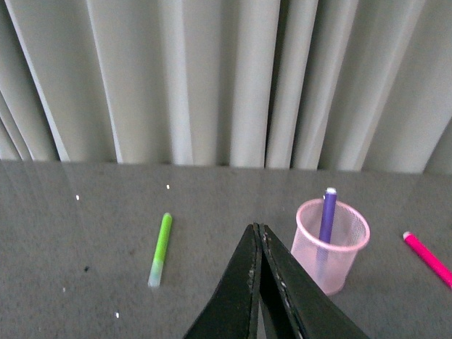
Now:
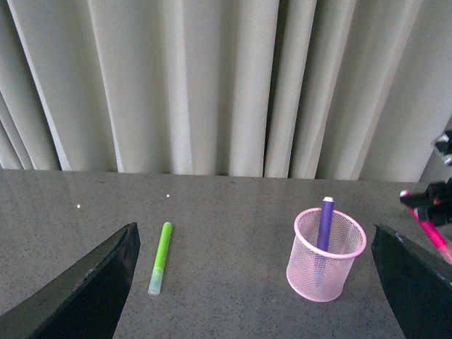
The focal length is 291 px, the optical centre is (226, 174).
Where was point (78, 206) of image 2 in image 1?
[77, 197]
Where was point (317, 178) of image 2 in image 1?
[319, 168]
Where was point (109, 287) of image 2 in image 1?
on the gripper
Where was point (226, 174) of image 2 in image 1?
[227, 164]
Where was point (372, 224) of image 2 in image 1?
[375, 215]
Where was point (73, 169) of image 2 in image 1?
[72, 160]
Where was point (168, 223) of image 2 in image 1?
[168, 214]
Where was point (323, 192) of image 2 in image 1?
[326, 183]
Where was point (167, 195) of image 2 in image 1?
[167, 186]
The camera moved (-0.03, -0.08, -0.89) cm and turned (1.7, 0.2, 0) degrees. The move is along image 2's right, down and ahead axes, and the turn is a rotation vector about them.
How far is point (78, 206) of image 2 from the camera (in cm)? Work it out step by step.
In image 1: (77, 197)
Lens distortion: small
Without the rotation = (77, 197) rotated by (-1.7, -0.2, 0) degrees = (75, 206)
Disparity in x = 75 - 78 = -3 px, too small to triangulate
Depth by eye ~ 55.2 cm
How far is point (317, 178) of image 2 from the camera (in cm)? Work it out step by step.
In image 1: (319, 168)
Lens distortion: small
Without the rotation = (319, 168) rotated by (-1.7, -0.2, 0) degrees = (318, 177)
Disparity in x = 318 - 317 = 1 px, too small to triangulate
Depth by eye ~ 71.1 cm
